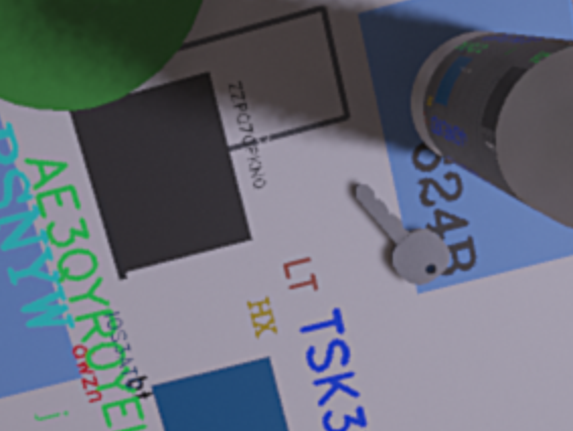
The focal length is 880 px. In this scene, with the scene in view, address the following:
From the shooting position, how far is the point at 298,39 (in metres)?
0.302

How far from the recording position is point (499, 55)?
10.17 inches

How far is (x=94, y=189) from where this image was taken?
0.305 metres

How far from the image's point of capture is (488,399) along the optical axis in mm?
345
